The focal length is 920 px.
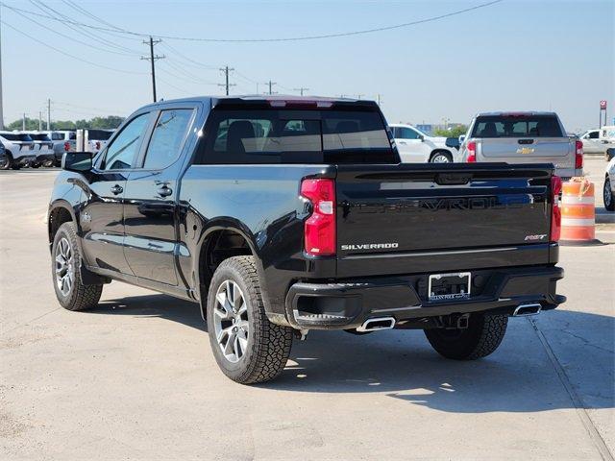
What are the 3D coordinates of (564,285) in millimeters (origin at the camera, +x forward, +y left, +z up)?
(10047, -2801, -602)

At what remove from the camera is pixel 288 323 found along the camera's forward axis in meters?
5.59

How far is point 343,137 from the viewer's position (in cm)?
756

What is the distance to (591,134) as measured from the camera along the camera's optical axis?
63.8 meters

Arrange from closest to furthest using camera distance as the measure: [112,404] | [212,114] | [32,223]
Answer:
1. [112,404]
2. [212,114]
3. [32,223]

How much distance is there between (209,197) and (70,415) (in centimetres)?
174

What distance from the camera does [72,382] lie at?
6258 mm

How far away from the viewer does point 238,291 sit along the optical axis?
6.13 meters

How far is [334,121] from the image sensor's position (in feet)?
24.6

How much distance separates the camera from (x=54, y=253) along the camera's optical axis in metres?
9.03

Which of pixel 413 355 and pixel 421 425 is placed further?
pixel 413 355

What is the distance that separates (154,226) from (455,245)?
2.54 meters

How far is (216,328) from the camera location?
250 inches

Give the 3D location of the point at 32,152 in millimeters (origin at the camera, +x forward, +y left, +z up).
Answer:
(43562, 13006, 3700)

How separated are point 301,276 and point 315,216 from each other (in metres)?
0.37

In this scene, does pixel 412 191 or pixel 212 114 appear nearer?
pixel 412 191

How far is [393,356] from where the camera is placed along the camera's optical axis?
7.05m

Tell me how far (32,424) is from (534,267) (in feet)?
10.9

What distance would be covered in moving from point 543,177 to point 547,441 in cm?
188

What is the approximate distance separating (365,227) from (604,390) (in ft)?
6.65

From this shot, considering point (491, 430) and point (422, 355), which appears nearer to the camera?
point (491, 430)

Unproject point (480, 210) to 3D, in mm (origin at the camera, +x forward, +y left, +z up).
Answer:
(5844, -1099, 125)

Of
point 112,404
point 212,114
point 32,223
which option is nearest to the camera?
point 112,404
